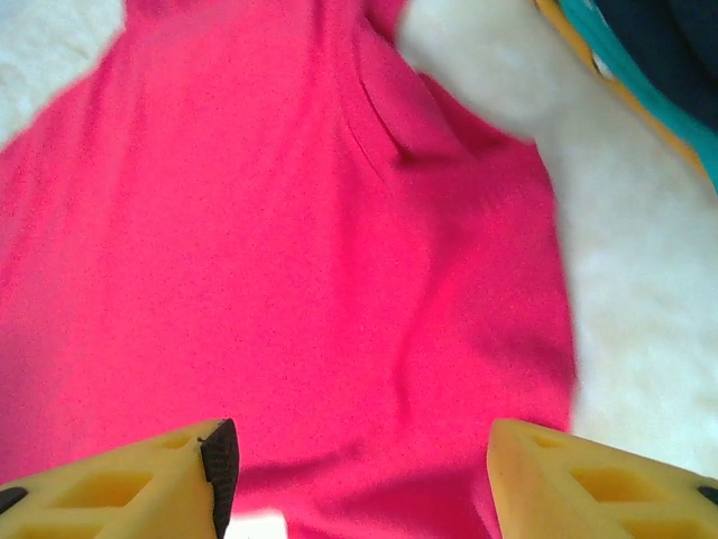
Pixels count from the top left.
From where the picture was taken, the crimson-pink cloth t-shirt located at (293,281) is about 0.279 meters away.
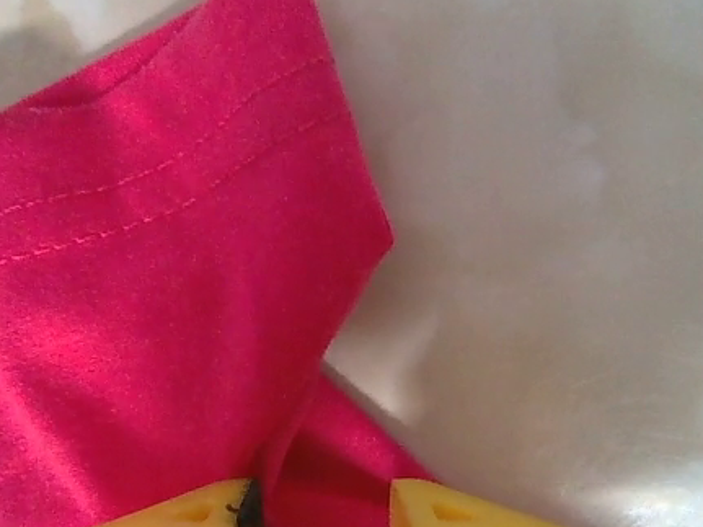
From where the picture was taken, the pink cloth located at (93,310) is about 0.092 meters away.
